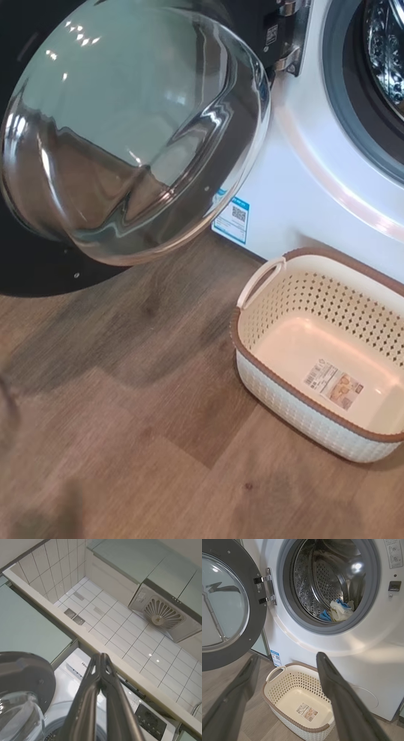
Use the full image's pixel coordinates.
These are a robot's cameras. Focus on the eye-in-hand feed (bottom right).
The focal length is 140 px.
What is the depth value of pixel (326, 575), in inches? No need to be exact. 29 inches.
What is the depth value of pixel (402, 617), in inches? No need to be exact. 13 inches.
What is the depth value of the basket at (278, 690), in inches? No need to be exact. 24 inches.
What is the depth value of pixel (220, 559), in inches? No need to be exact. 15 inches.
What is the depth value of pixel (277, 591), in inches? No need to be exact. 20 inches.
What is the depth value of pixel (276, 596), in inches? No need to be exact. 21 inches.
